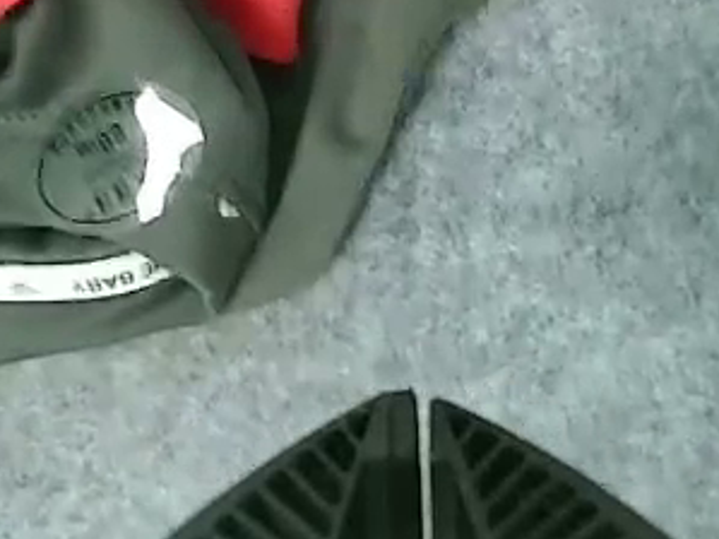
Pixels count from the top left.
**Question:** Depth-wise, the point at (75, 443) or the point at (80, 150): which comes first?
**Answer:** the point at (80, 150)

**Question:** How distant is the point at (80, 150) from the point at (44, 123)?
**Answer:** roughly 0.008 m

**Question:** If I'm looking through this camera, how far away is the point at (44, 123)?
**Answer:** roughly 0.208 m

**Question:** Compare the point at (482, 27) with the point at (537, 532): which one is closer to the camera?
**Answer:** the point at (537, 532)

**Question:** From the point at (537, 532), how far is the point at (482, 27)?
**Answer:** roughly 0.146 m

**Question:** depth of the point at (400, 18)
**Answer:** roughly 0.215 m

